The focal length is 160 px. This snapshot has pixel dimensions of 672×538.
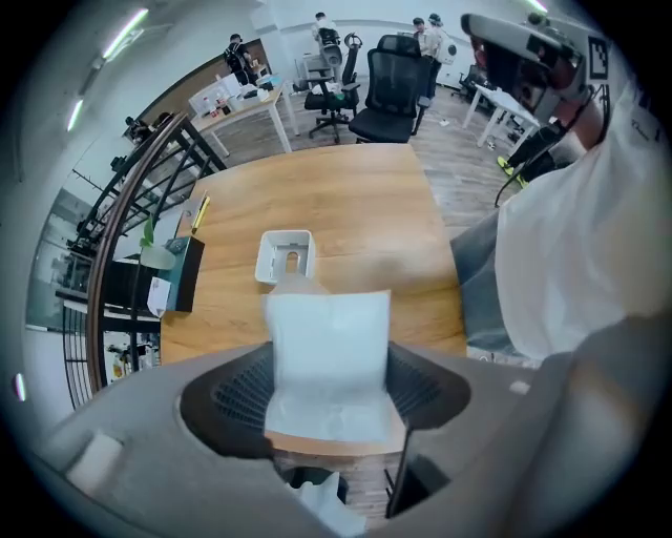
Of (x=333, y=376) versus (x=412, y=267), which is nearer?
(x=333, y=376)

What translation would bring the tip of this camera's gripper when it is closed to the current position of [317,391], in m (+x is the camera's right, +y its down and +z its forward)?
(-0.016, 0.018, -0.033)

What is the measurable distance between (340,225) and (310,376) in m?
0.407

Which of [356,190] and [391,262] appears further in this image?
[356,190]

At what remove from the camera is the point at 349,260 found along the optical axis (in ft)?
1.347

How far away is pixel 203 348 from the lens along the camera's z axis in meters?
0.377

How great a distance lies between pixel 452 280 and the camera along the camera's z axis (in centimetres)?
36.7

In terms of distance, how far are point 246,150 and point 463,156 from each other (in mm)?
2954

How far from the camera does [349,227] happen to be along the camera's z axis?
1.432 feet

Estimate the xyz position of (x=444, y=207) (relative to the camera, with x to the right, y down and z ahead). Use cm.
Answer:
(106.6, -56.7, 127.9)

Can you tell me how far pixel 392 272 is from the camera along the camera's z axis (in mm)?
390

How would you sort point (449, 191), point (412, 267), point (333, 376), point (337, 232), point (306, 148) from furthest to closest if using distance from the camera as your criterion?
point (306, 148) → point (449, 191) → point (337, 232) → point (412, 267) → point (333, 376)

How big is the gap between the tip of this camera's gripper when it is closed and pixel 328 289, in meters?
0.285

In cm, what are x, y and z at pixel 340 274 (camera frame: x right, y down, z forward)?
(2.1, 2.0, 40.2)

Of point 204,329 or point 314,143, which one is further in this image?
point 314,143

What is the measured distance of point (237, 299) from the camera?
410 mm

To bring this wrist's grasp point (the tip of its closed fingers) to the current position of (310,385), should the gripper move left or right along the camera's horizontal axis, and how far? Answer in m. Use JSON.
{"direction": "left", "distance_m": 0.020}

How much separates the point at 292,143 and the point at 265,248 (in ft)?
6.811

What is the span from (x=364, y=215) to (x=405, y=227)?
0.122 metres

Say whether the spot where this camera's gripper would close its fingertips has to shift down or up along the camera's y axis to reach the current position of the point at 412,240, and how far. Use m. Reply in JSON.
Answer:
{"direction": "up", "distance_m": 0.128}

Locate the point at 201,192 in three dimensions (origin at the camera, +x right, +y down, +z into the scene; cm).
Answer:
(-60.8, -34.4, 57.2)

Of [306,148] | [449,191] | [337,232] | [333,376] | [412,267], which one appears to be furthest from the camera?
[306,148]

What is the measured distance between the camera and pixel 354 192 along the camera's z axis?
46.9 cm

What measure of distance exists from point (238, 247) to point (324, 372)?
0.494m

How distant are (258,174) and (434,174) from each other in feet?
5.682

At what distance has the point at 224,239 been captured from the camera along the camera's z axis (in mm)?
475

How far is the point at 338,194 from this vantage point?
1.549 ft
